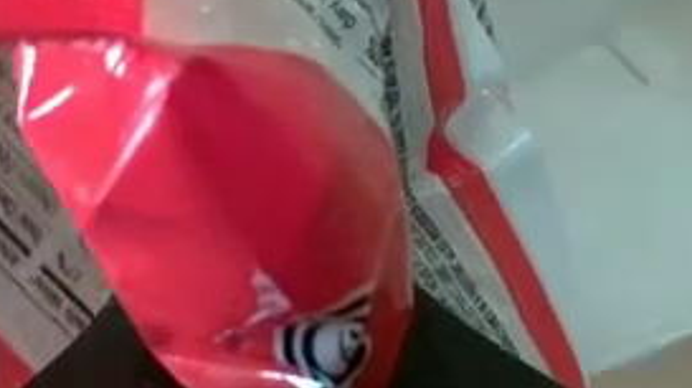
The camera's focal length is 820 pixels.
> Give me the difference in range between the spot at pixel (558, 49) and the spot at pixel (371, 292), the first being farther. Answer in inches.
Estimated 5.6 in.
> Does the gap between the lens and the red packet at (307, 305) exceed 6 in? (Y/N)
N.
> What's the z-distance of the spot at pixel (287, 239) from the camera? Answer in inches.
The spot at pixel (287, 239) sits about 2.6 in away.
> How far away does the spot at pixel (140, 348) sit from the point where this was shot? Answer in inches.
It's about 2.6 in away.
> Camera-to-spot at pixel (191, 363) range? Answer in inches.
2.5 in.
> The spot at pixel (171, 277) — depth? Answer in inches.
Approximately 2.5 in.
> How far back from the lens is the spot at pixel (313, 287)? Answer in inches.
Around 2.7 in.
